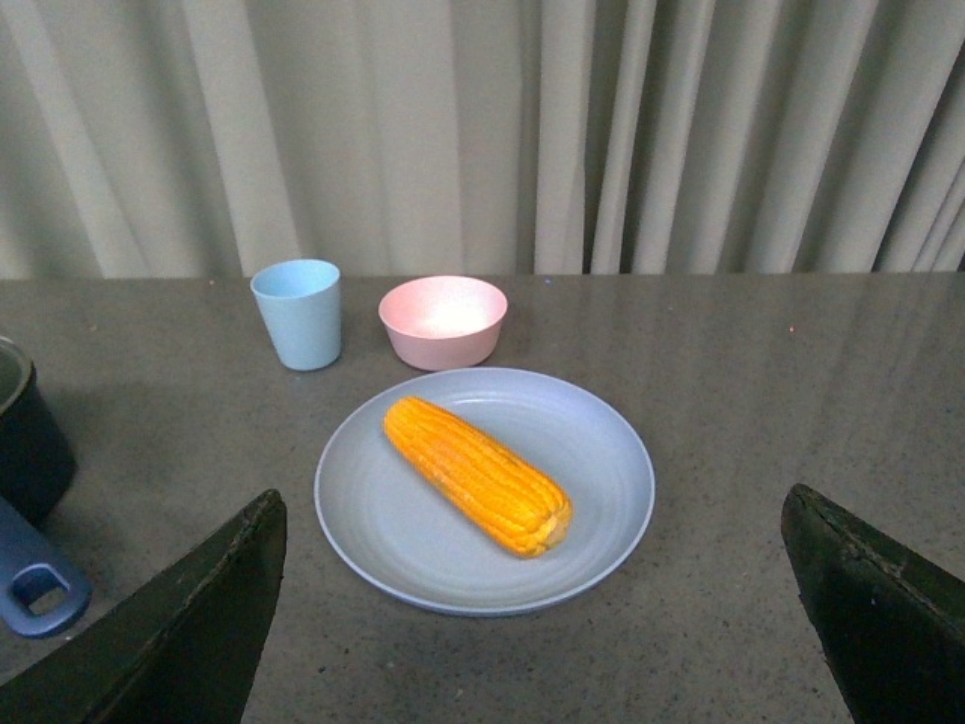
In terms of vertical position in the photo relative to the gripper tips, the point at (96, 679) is further down.
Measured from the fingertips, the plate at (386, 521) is 30.5cm away.
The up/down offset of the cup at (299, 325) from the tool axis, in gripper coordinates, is 15.4cm down.
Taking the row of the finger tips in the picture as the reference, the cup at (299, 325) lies above it.
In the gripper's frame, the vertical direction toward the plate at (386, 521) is down.
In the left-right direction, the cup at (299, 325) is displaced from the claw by 16.6cm left.
